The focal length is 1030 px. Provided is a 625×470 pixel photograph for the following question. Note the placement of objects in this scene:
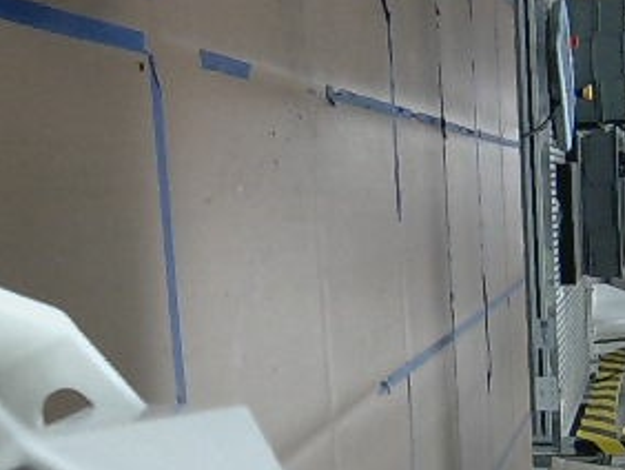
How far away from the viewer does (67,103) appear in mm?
414

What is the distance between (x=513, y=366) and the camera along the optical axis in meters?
1.626

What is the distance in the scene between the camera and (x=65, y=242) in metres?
0.407

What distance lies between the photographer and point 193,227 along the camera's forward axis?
525 millimetres

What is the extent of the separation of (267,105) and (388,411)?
13.72 inches

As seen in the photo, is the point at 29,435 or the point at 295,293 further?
the point at 295,293

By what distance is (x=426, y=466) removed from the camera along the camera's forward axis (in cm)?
101.6

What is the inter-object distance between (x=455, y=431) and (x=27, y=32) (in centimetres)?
87.2

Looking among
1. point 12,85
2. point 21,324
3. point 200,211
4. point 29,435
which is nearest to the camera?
point 29,435

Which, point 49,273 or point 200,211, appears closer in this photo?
point 49,273

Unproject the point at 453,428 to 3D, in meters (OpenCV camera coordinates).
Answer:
(0.158, 0.218, 1.149)

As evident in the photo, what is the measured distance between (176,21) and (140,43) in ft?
0.145

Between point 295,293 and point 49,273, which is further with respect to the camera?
point 295,293

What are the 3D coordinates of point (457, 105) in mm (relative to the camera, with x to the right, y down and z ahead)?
(173, -154, 1259)

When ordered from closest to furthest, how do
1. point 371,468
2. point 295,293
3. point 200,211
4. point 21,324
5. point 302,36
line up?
point 21,324
point 200,211
point 295,293
point 302,36
point 371,468

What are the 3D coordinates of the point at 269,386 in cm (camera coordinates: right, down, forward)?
(-2.6, 9.2, 61.3)

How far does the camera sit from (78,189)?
0.419m

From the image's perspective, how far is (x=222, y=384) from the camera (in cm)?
54.7

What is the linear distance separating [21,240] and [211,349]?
17.7 centimetres

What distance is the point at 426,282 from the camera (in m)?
1.052

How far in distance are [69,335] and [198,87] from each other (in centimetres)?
35.5

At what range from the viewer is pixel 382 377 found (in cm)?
86.8

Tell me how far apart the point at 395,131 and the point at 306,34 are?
0.832 feet
